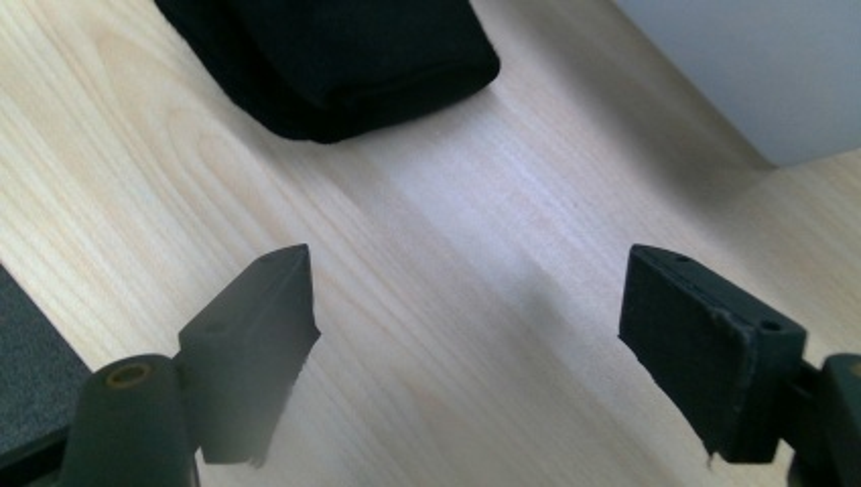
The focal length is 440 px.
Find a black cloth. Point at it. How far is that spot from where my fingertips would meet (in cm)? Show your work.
Where the fingertips would meet: at (464, 268), depth ≈ 11.2 cm
Black cloth: at (336, 67), depth ≈ 10.7 cm
Forward = object depth − fingertip depth = 10.7 − 11.2 = -0.5 cm
Right of the fingertips ≈ -3.2 cm
Down from the fingertips ≈ -4.9 cm
Total distance = √(forward² + right² + down²) = √((-0.5)² + (-3.2)² + (-4.9)²) = 5.9 cm
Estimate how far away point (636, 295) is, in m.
0.09
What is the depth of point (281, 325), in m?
0.08
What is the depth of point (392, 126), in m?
0.14
